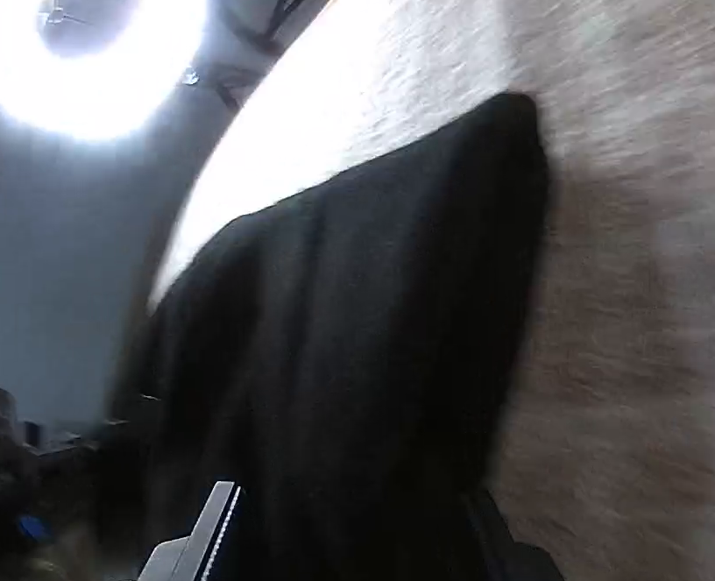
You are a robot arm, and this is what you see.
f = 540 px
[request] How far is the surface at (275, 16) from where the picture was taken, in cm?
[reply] 103.2cm
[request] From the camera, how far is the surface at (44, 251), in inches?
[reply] 84.5in
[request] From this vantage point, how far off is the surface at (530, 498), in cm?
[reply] 11.9cm
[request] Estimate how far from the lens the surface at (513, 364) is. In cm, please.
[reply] 13.6cm
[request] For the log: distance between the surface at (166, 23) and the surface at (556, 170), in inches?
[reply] 24.8in
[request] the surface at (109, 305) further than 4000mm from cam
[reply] no
